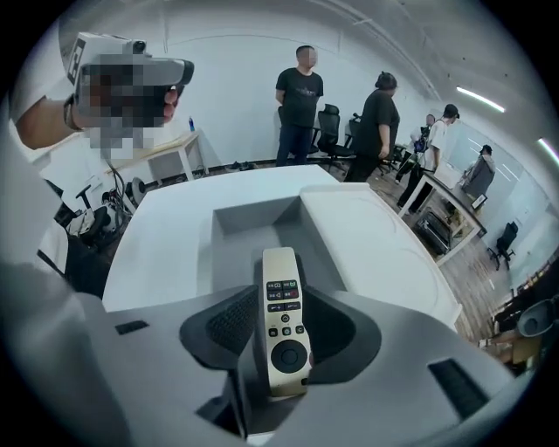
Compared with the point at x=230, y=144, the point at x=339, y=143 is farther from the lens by 0.57 m.
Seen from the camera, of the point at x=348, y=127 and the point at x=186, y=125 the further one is the point at x=348, y=127.
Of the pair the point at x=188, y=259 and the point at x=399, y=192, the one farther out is the point at x=399, y=192.
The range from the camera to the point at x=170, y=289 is 0.16 m.
